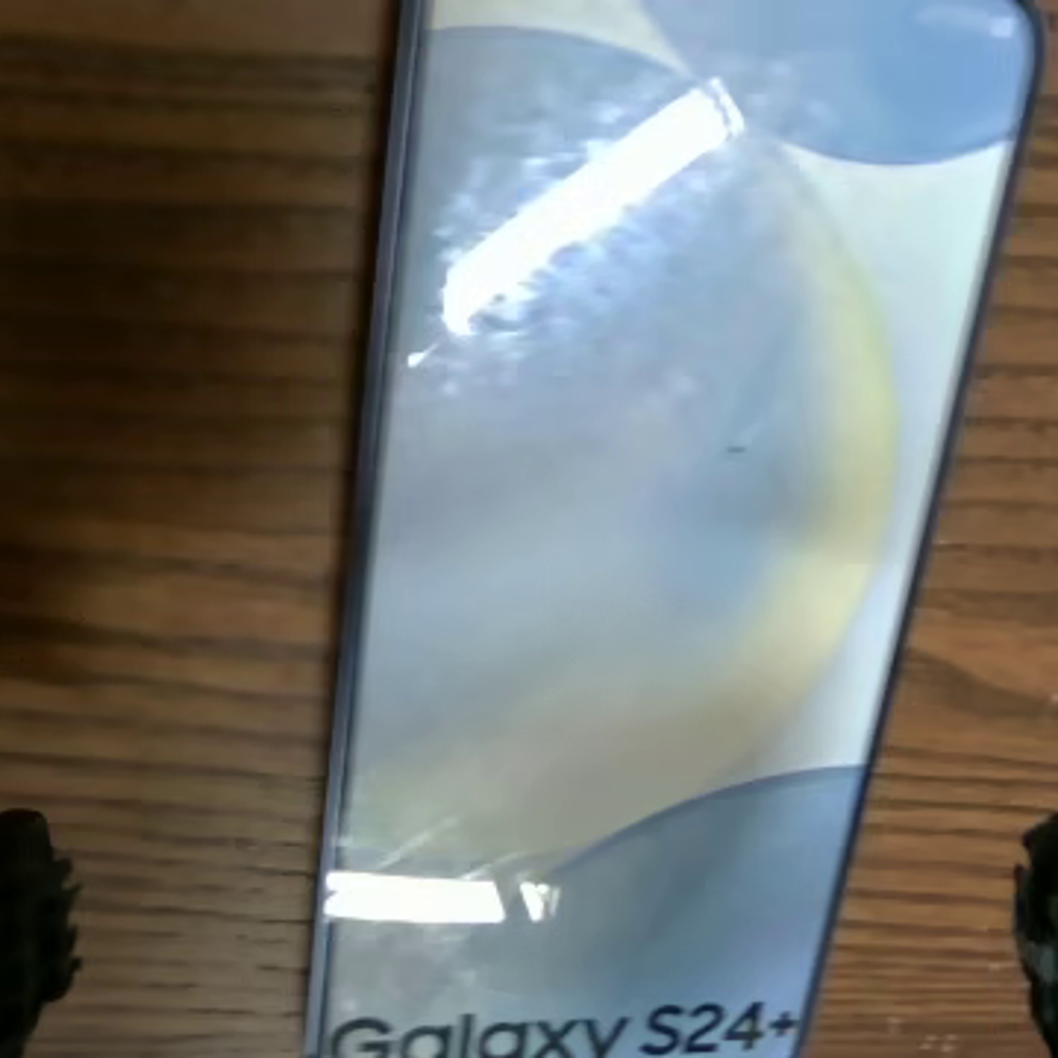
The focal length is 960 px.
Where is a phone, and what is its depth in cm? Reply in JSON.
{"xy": [703, 174], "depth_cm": 10.8}
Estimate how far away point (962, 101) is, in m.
0.11
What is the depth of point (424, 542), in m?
0.11
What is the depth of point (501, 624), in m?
0.12
